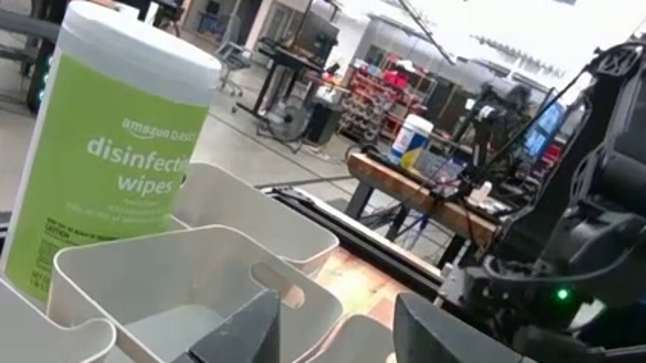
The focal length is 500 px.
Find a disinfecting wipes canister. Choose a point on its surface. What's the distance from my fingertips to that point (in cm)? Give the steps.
Where the fingertips would meet: at (342, 323), depth ≈ 11.0 cm
Disinfecting wipes canister: at (132, 78), depth ≈ 29.6 cm
Forward = object depth − fingertip depth = 29.6 − 11.0 = 18.6 cm
Right of the fingertips ≈ -10.9 cm
Down from the fingertips ≈ -11.5 cm
Total distance = √(forward² + right² + down²) = √(18.6² + (-10.9)² + (-11.5)²) = 24.4 cm
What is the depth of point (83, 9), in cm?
30.1
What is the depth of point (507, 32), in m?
4.591
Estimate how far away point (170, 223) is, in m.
0.387
